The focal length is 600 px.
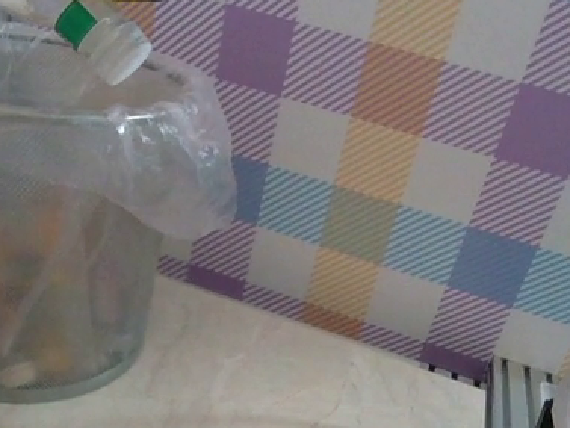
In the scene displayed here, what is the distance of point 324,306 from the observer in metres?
0.814

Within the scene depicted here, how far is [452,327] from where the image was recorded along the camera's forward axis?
765 mm

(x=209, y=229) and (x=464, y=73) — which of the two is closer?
(x=209, y=229)

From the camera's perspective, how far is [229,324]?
0.712 meters

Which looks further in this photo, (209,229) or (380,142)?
(380,142)

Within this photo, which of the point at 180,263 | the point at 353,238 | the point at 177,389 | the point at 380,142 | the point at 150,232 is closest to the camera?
the point at 150,232

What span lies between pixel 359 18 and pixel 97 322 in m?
0.431

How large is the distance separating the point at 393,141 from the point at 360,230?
0.402ft

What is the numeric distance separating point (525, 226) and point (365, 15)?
12.08 inches

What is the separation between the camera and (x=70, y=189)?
18.03 inches

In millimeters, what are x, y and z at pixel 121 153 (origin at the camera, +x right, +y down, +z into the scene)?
(-119, -43, 447)

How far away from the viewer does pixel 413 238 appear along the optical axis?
745 mm

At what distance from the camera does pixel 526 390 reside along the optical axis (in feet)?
2.303

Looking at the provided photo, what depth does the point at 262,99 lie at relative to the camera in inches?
29.50

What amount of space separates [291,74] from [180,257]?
0.307 m

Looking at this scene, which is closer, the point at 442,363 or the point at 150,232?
the point at 150,232

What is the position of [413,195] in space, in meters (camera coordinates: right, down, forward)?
(0.158, -0.021, 0.728)

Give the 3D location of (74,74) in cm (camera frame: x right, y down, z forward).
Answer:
(-21.6, -14.2, 64.0)

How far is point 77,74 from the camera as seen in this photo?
0.640 meters

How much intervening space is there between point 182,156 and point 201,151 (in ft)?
0.070

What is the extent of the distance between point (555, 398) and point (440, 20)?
16.54 inches

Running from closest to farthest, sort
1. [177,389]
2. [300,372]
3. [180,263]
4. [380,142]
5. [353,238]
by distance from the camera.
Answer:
[177,389] → [300,372] → [380,142] → [353,238] → [180,263]

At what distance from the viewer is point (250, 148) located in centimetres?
77.5
